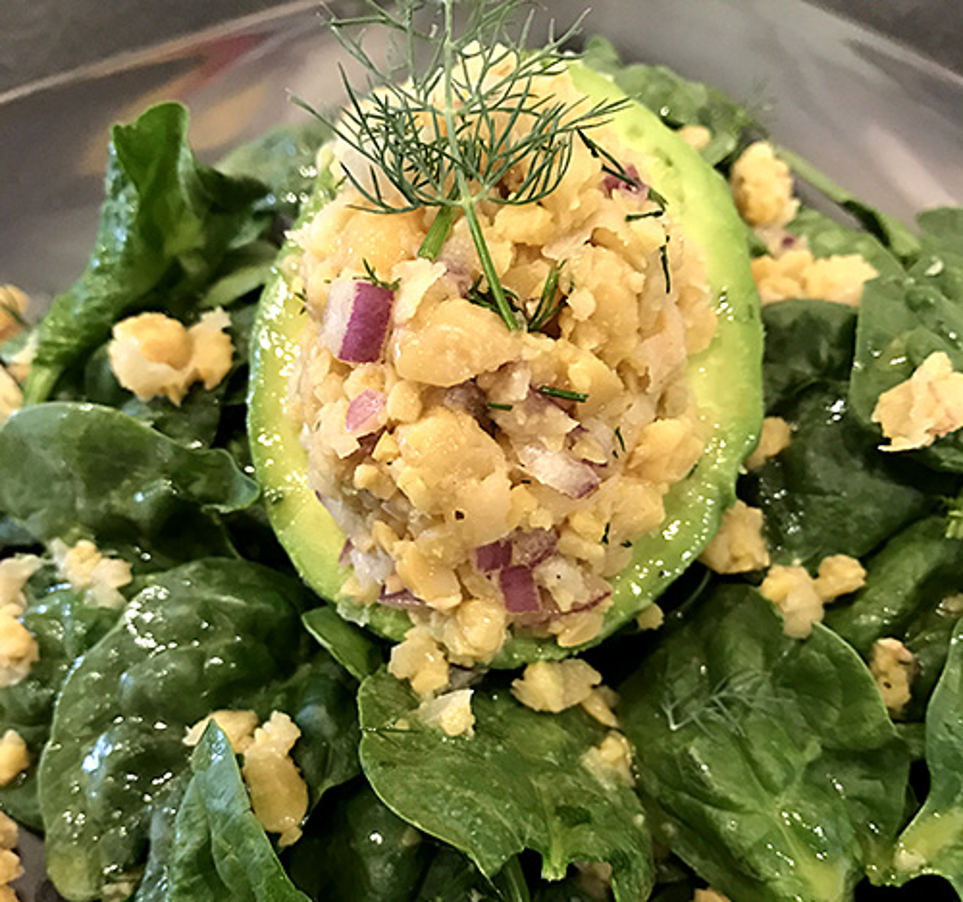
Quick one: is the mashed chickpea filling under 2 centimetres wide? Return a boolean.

false

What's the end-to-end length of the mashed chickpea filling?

roughly 7 centimetres

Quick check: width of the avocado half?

roughly 7 centimetres

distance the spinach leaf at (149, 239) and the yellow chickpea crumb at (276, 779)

roughly 9 centimetres

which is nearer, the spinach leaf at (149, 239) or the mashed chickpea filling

the mashed chickpea filling

